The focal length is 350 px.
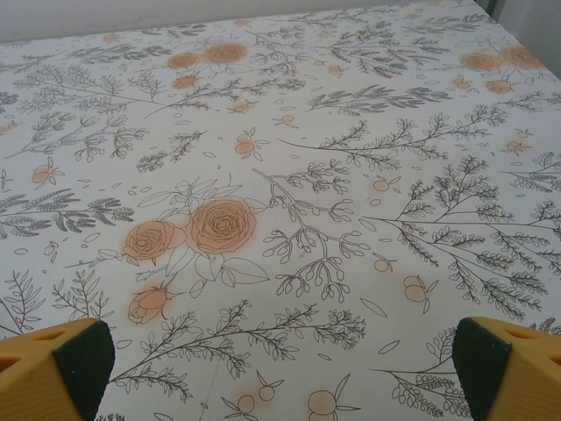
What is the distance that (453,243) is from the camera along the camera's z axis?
7.11 inches

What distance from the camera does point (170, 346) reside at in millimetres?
156

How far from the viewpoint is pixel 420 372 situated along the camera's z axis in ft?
0.47

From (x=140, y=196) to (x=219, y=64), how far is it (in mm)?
160

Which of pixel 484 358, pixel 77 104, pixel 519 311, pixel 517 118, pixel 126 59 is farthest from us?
pixel 126 59

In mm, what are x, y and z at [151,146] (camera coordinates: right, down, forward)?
(-93, -46, 247)

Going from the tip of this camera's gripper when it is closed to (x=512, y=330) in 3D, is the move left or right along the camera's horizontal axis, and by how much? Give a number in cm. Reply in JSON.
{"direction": "right", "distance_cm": 5.4}

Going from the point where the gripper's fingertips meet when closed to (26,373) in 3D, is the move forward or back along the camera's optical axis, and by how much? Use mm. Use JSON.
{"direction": "back", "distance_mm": 29}

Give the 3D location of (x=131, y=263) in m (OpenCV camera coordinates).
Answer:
(-0.080, 0.029, 0.185)

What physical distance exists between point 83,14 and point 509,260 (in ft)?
1.66

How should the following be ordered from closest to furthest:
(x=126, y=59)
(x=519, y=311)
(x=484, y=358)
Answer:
1. (x=484, y=358)
2. (x=519, y=311)
3. (x=126, y=59)

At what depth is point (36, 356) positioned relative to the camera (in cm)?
7.0

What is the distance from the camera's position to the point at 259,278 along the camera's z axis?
0.17 metres

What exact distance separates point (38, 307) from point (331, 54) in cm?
29.0

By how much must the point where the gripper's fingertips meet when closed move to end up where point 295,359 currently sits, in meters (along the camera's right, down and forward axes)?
(0.006, 0.031, 0.056)

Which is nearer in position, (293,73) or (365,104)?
(365,104)

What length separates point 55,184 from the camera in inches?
8.96

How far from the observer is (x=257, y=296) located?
16.9 centimetres

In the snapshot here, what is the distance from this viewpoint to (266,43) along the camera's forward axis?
333 millimetres

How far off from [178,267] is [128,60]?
24.4cm

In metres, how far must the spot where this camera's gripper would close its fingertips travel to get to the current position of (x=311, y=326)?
0.07

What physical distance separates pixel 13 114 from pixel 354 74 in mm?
285

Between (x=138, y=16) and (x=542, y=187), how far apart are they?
0.46 meters

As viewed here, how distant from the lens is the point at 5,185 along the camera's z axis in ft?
0.76

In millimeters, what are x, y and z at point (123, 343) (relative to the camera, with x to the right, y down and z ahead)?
(-73, 62, 158)

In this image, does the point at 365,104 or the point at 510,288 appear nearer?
the point at 510,288

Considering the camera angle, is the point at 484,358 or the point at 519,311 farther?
the point at 519,311
